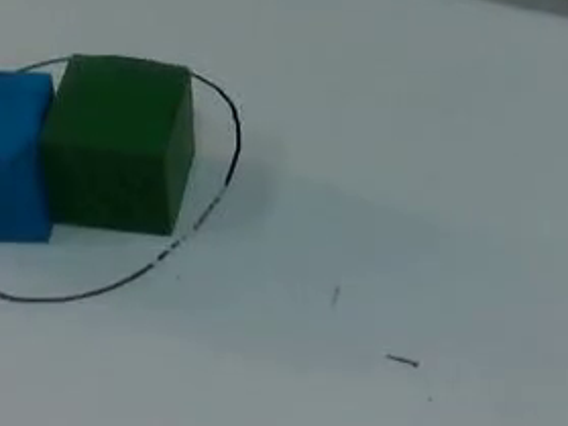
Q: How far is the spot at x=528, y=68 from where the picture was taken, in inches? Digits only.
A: 22
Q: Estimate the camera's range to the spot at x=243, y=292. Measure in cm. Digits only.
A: 47
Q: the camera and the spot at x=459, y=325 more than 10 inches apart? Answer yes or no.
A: yes
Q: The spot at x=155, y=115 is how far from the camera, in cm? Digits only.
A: 47
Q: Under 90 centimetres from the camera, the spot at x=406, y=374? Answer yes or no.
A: yes
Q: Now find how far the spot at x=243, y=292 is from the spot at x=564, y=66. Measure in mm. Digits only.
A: 193
